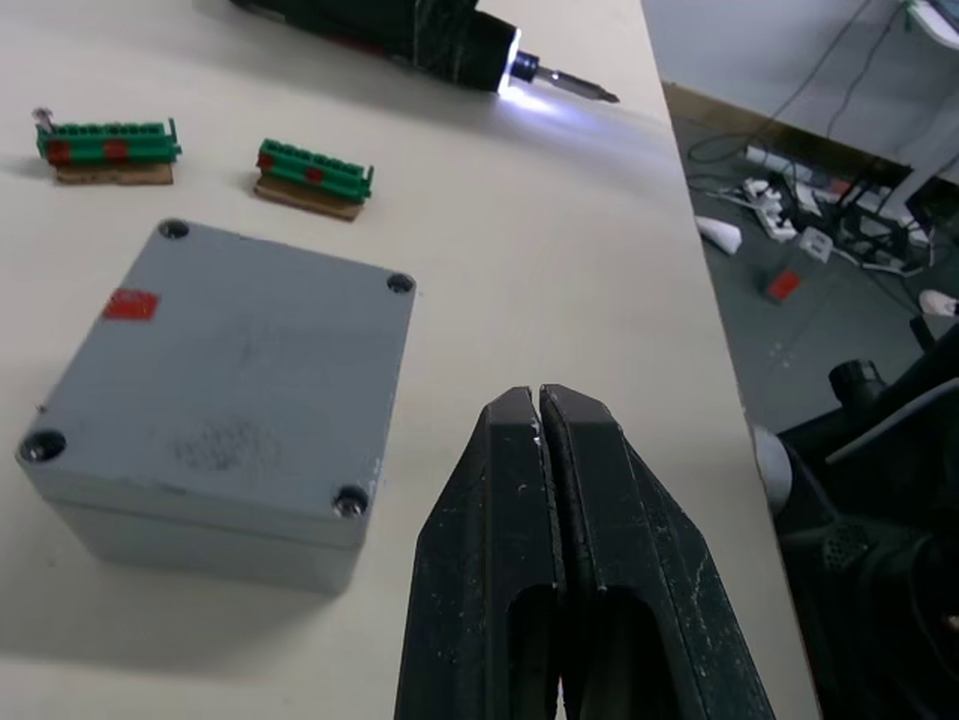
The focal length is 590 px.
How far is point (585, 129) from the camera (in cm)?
31.7
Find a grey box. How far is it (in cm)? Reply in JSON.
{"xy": [207, 438], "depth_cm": 11.5}
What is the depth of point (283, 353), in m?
0.13
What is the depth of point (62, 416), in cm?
11.1
